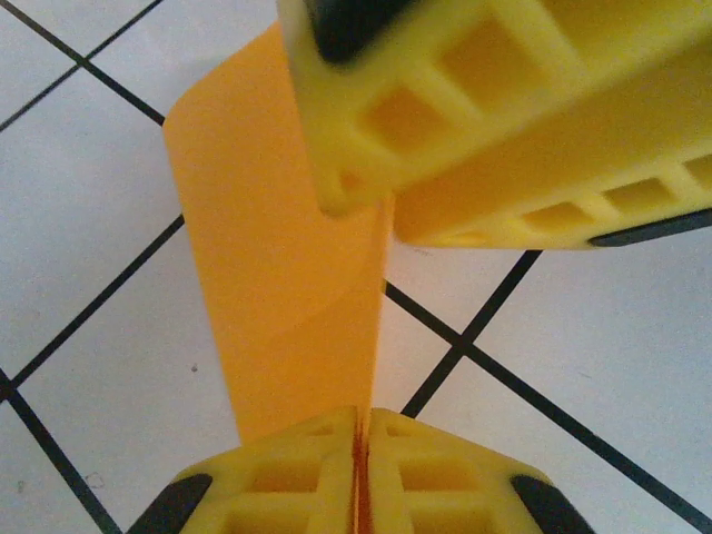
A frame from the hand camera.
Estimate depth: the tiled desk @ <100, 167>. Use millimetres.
Around 168 millimetres.
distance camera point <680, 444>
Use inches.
The camera is 4.2 inches from point <680, 444>.
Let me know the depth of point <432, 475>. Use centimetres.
Roughly 7.1 centimetres from the viewpoint.
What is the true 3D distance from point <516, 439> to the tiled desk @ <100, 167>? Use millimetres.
Around 172 millimetres.
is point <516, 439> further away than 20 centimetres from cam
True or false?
false
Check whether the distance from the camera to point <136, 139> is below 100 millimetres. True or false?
false
